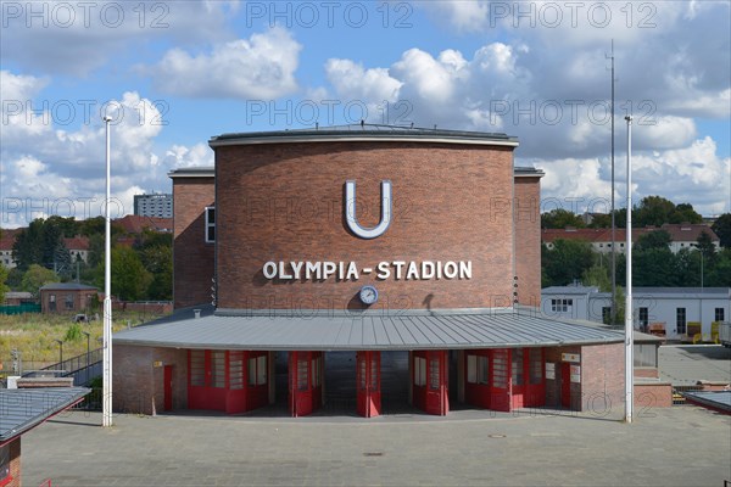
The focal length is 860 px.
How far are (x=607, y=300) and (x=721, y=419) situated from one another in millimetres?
36428

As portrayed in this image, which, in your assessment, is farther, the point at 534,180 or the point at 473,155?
the point at 534,180

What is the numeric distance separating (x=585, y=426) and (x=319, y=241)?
42.2ft

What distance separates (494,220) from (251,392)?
1269 cm

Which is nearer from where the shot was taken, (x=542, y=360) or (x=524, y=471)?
(x=524, y=471)

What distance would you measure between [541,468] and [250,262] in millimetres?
16413

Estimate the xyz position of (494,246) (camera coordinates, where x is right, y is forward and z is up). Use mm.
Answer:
(5611, 37438, -133)

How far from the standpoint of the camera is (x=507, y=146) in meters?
37.9

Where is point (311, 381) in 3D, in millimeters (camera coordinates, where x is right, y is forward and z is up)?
(-2151, 34031, -5487)

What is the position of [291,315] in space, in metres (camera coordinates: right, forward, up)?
(-3.09, 36.00, -3.04)

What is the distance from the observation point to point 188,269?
45.5 metres

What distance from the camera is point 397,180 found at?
35875 millimetres

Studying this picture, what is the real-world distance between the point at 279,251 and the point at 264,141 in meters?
4.64

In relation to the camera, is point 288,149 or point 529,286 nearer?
point 288,149

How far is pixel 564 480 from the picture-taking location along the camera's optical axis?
23.6 m

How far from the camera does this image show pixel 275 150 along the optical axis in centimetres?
3612

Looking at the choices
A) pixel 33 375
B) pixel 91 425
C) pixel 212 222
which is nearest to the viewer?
pixel 91 425

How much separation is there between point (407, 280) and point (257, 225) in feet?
22.2

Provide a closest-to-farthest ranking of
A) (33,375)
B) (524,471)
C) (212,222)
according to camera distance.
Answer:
(524,471) < (33,375) < (212,222)

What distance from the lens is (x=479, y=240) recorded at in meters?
37.0

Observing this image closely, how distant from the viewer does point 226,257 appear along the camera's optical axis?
37281 millimetres

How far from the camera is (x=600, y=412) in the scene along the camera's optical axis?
111 ft

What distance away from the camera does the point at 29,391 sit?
18.3 meters
